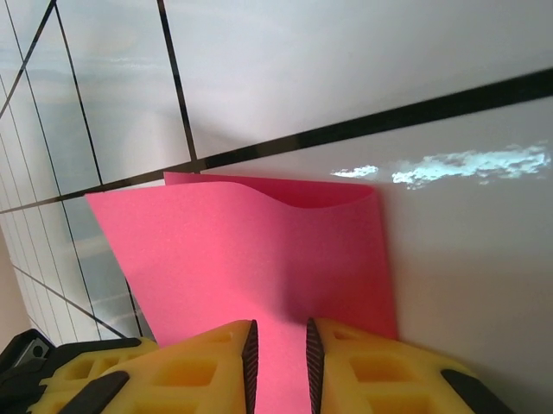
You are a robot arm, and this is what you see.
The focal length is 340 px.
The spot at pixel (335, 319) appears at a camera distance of 8.5 cm.
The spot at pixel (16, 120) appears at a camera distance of 31.1 cm.
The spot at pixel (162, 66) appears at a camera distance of 11.9 cm.
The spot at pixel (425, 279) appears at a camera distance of 6.9 cm.
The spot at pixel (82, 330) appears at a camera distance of 32.5 cm.
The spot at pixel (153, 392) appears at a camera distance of 5.8 cm.
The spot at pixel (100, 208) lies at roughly 11.0 cm from the camera.
